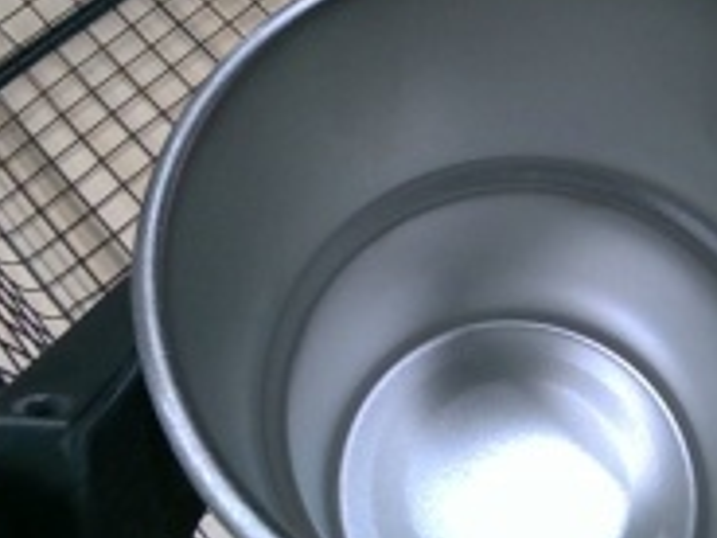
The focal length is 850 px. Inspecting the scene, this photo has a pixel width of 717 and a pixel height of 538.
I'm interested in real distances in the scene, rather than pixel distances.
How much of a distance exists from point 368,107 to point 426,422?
5.4cm

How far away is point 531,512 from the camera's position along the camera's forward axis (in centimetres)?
11.8

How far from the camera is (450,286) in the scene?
12.3 centimetres

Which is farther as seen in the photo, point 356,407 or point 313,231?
point 356,407

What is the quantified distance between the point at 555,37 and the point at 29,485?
67mm

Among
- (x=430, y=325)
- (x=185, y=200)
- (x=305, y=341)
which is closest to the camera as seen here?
(x=185, y=200)

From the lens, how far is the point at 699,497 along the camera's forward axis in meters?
0.110

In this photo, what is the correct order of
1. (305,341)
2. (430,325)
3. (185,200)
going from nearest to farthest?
(185,200) → (305,341) → (430,325)

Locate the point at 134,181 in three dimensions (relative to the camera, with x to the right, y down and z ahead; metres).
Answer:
(-0.072, -0.029, 0.288)

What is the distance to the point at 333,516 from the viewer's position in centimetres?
11.5

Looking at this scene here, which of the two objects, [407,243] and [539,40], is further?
[407,243]

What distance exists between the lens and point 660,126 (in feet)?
0.309

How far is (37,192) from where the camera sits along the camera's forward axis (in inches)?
11.54

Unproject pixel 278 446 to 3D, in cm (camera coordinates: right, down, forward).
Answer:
(-0.9, 2.0, 9.9)

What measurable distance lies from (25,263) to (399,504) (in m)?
0.197

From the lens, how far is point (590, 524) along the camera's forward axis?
0.376ft

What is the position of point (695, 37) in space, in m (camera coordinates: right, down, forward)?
(0.036, -0.025, 0.086)

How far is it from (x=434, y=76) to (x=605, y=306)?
46mm

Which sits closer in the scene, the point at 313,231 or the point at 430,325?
the point at 313,231

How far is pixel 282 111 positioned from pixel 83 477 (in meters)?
0.040

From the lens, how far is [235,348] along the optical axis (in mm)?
91

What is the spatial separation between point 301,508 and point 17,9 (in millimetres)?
283

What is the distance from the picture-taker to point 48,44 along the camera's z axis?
0.315 meters
